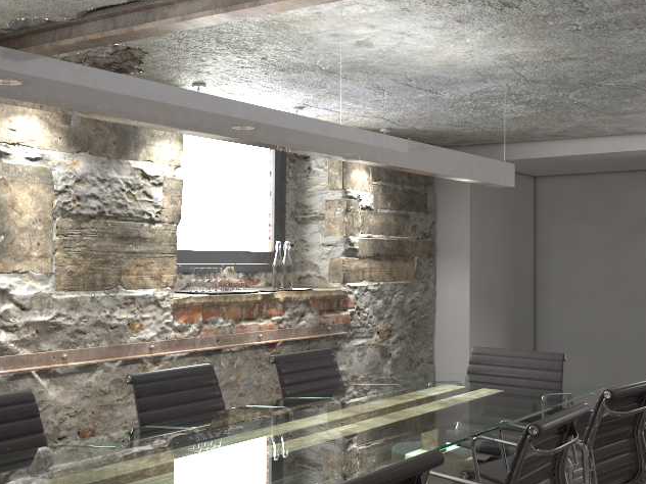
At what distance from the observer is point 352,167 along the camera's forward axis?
20.1ft

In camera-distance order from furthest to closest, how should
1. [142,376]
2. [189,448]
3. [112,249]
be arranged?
[112,249] > [142,376] > [189,448]

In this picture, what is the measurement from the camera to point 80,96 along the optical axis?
2.14 meters

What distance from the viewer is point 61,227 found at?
158 inches

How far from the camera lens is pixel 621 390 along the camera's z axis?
3.28 m

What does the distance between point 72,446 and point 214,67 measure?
6.79 feet

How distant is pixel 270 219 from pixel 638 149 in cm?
257

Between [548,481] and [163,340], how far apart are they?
2.27 m

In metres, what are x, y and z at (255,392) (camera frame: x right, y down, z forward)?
(-0.39, 0.87, 5.23)

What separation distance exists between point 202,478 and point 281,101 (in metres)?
3.07

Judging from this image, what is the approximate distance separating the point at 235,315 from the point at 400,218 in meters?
2.03

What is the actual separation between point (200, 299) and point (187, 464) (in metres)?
2.34

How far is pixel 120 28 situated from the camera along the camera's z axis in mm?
3189

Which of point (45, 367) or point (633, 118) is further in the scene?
point (633, 118)

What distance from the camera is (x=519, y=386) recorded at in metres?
4.17

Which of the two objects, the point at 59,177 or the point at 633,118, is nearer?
the point at 59,177

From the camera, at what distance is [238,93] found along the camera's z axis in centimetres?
482

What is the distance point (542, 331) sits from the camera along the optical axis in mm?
8125

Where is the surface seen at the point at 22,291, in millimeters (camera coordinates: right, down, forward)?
(-1294, 215, 3833)

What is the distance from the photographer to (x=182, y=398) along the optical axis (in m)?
3.51

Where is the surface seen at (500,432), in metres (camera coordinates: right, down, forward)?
(0.65, 0.71, 3.44)

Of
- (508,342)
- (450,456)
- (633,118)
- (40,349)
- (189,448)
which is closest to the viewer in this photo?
(189,448)
